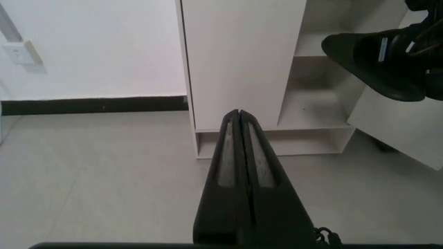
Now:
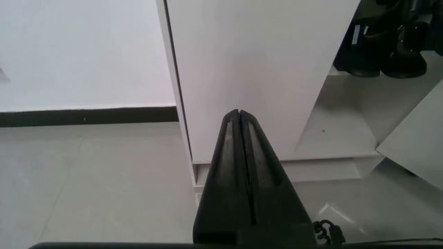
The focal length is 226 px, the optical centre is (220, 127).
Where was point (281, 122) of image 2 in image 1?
[265, 92]
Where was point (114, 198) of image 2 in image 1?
[130, 168]
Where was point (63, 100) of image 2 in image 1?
[87, 90]
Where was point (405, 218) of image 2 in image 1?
[374, 181]
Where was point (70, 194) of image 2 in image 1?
[92, 164]
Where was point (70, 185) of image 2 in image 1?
[93, 158]
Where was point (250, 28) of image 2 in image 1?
[238, 15]
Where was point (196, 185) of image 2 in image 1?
[199, 156]
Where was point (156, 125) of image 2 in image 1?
[164, 112]
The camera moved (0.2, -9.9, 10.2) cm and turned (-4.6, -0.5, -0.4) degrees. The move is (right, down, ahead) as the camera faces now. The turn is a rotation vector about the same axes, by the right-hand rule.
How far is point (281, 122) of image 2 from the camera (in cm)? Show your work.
In image 1: (265, 92)
Lens distortion: small
Corrected for the turn = (265, 92) rotated by (4.6, 0.5, 0.4) degrees = (268, 73)
Shift in y = 73 − 122 = -49 px
Pixels from centre = 73 − 127 = -54 px
Depth = (focal length × move down − pixels from centre × move ahead) ÷ shift = (226 × (-9.9) − (-54) × 10.2) ÷ (-49) = (-2237.4 − (-550.8)) ÷ (-49) = -1686.6 ÷ (-49) = 34.4 cm
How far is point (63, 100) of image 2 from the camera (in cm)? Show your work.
In image 1: (87, 90)
Lens distortion: small
Corrected for the turn = (87, 90) rotated by (4.6, 0.5, 0.4) degrees = (88, 70)
Shift in y = 70 − 100 = -30 px
Pixels from centre = 70 − 127 = -57 px
Depth = (focal length × move down − pixels from centre × move ahead) ÷ shift = (226 × (-9.9) − (-57) × 10.2) ÷ (-30) = (-2237.4 − (-581.4)) ÷ (-30) = -1656 ÷ (-30) = 55.2 cm
